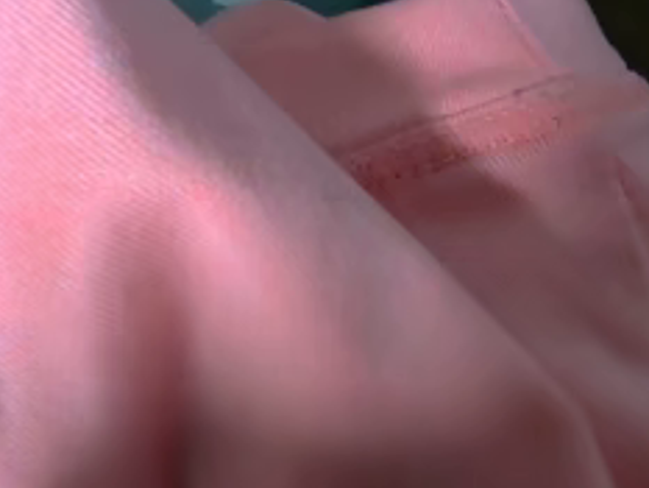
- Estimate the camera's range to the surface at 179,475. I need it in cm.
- ~8.8 centimetres.
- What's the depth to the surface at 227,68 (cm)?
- ~9.4 centimetres.
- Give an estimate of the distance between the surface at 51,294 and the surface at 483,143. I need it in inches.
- ~1.8 inches.
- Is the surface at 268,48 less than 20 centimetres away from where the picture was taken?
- Yep.
